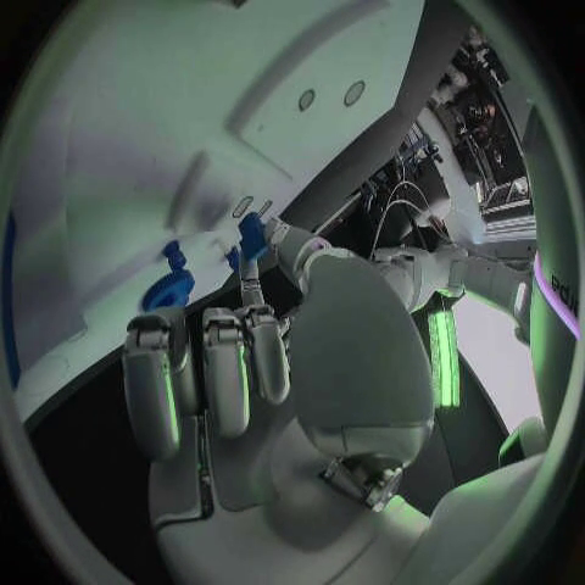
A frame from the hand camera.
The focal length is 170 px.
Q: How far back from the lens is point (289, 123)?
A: I'd say 8.7 cm.
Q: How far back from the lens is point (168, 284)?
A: I'd say 13.5 cm.
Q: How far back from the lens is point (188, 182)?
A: I'd say 7.7 cm.
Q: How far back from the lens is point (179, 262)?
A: I'd say 11.6 cm.
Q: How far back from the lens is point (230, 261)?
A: I'd say 22.5 cm.
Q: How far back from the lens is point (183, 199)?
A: I'd say 8.4 cm.
